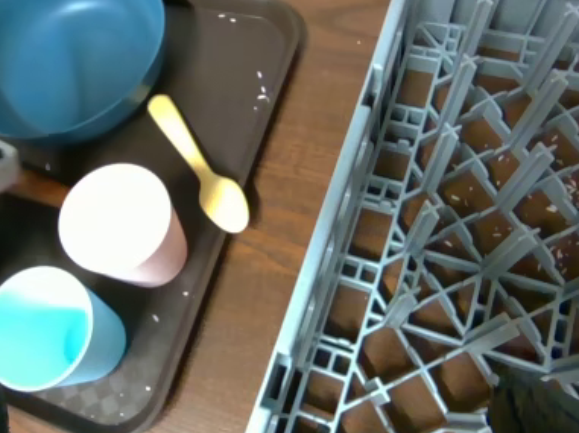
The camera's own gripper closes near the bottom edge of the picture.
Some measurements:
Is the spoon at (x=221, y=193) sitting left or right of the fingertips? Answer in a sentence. In the photo, the spoon at (x=221, y=193) is found to the left of the gripper.
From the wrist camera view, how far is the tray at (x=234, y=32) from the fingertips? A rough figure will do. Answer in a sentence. The gap from the gripper tips to the tray at (x=234, y=32) is around 44 cm.
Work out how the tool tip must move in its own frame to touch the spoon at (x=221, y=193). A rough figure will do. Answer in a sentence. Measured from the fingertips in the gripper's frame, the spoon at (x=221, y=193) lies 2 cm left, 6 cm down and 29 cm forward.
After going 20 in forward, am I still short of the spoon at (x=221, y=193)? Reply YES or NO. NO
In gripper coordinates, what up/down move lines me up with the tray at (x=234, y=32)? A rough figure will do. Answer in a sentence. The up/down move of the end effector in its own frame that lines it up with the tray at (x=234, y=32) is 5 cm up.
